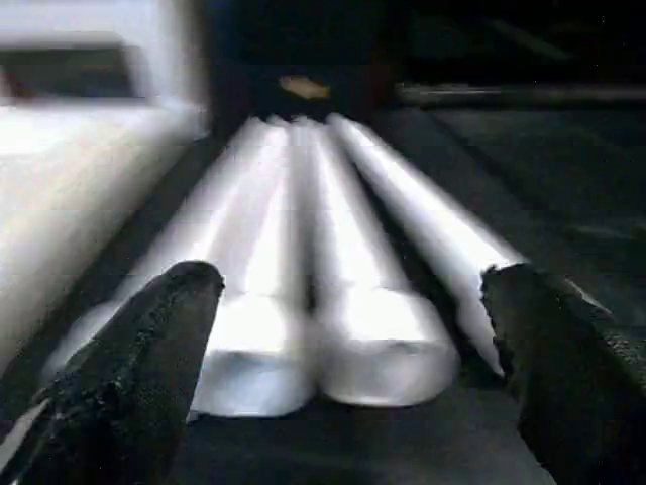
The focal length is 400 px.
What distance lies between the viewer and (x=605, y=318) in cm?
6.9

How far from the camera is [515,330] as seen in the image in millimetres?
85

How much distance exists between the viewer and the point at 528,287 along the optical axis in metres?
0.08

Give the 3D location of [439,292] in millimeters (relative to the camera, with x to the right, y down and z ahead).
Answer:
(74, 30, 257)

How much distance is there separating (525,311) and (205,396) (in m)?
0.16

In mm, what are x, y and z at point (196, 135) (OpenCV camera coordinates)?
(-179, -156, 565)

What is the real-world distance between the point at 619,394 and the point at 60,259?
34.7 cm

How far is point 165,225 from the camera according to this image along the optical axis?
358 mm

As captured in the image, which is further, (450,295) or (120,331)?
(450,295)

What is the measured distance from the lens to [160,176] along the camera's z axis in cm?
45.2

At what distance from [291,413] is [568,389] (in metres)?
0.15

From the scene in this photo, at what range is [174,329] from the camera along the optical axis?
0.08 meters

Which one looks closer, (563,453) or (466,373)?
(563,453)

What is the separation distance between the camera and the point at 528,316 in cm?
8.2

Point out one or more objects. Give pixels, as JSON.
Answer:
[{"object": "legs", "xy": [334, 303]}]

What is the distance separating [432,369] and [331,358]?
5.2cm

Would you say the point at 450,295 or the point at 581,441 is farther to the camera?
the point at 450,295

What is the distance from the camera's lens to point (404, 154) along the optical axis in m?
0.47
